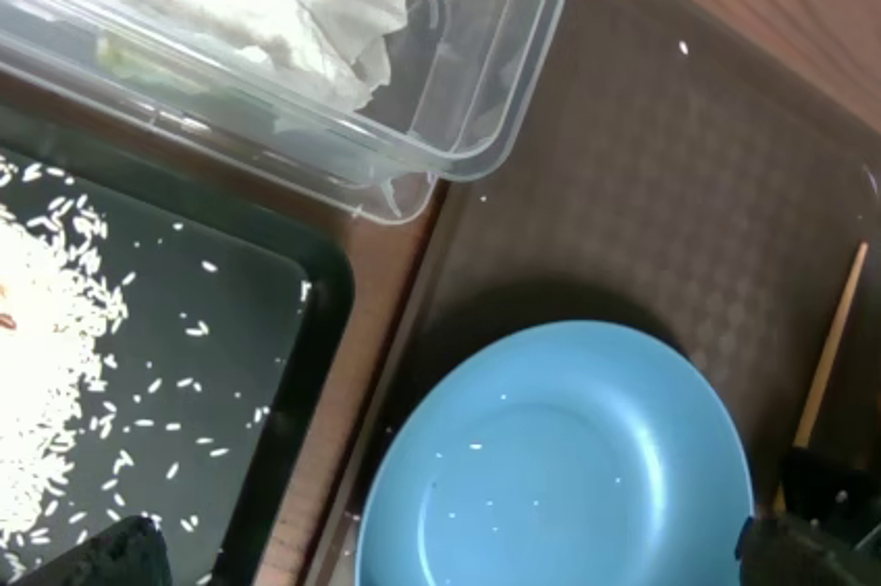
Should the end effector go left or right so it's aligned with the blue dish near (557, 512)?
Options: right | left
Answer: right
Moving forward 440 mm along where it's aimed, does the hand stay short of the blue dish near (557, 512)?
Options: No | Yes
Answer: No
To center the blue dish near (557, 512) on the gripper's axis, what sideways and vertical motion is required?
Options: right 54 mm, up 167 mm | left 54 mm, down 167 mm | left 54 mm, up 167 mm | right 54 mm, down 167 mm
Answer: right 54 mm, down 167 mm
